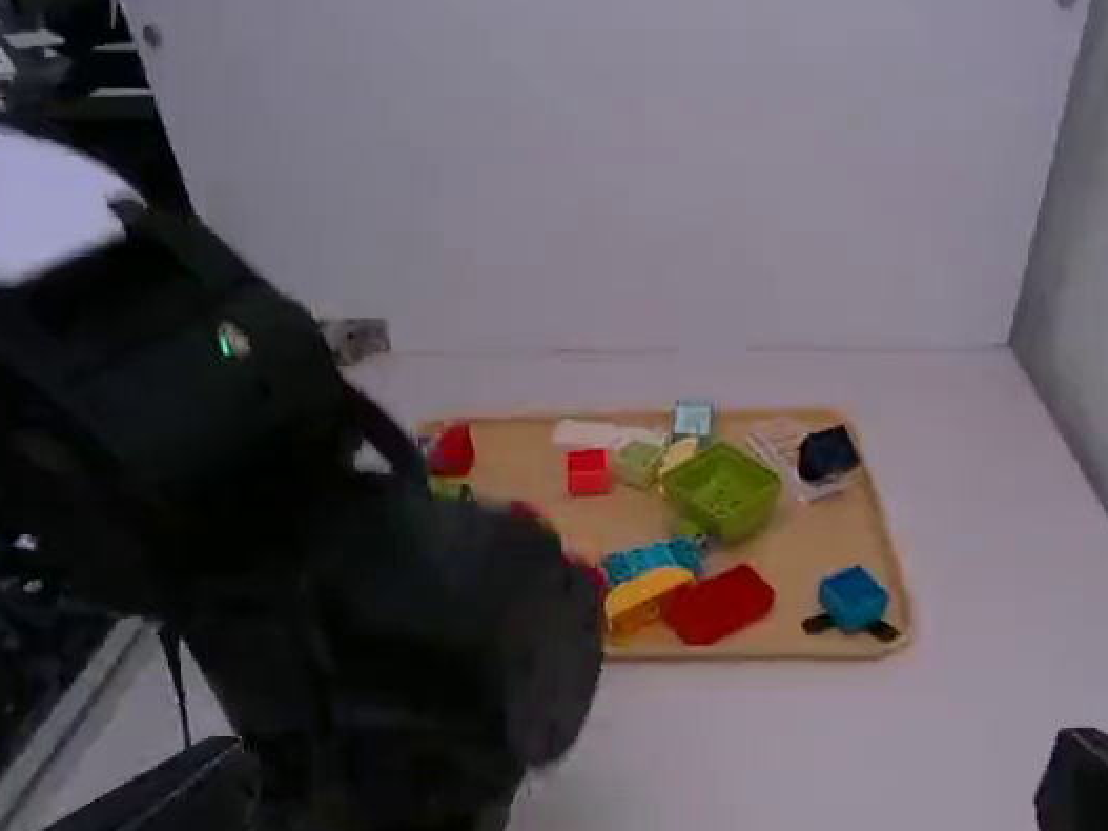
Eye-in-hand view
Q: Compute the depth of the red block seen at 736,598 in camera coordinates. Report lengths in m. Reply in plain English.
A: The estimated depth of the red block seen at 736,598 from the camera is 0.530m.
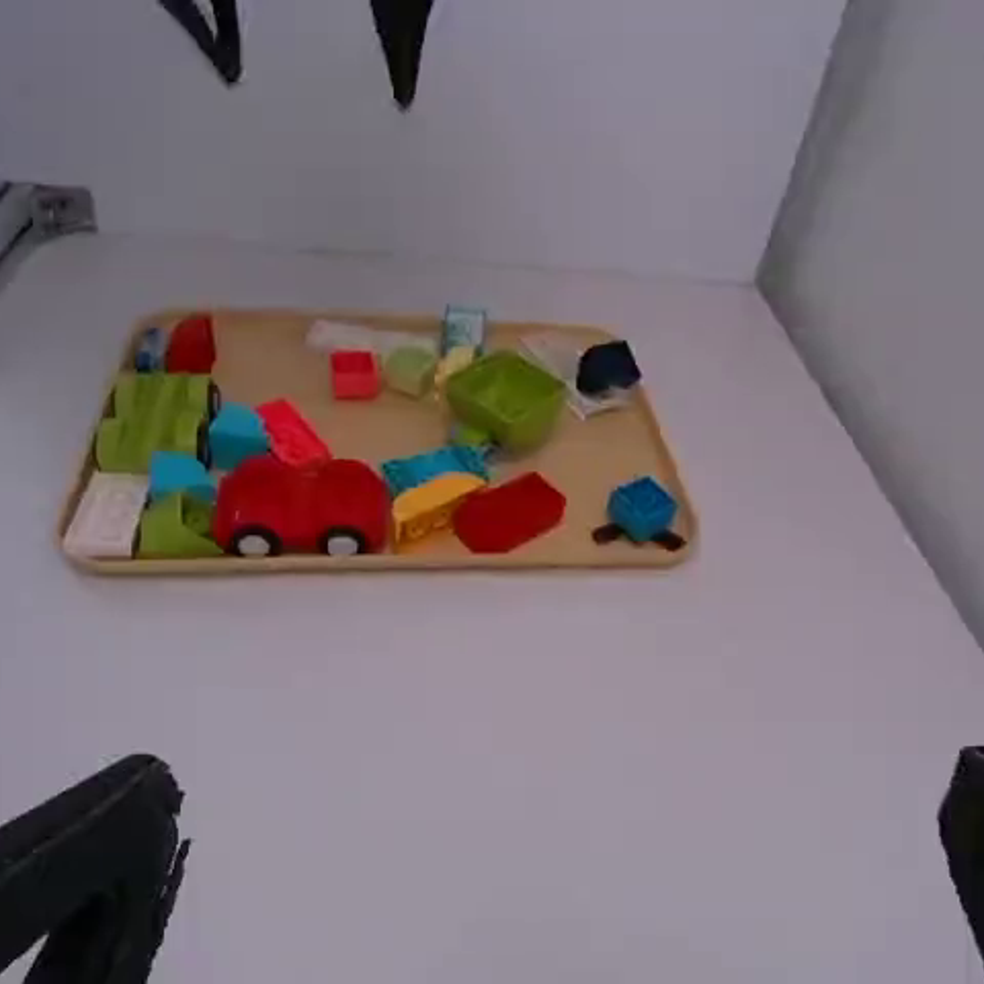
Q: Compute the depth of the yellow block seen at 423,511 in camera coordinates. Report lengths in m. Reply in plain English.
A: The estimated depth of the yellow block seen at 423,511 from the camera is 0.464m.
